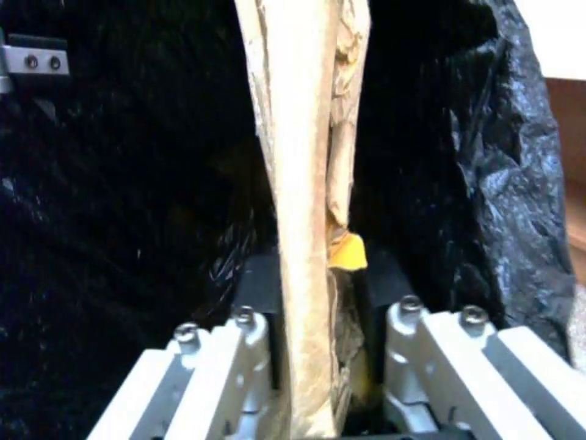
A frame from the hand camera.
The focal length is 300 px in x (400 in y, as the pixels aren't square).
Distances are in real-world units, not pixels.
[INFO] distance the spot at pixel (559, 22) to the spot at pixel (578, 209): 27.7 cm.
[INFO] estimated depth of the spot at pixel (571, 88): 54.0 cm.
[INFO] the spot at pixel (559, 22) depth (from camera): 52.1 cm.
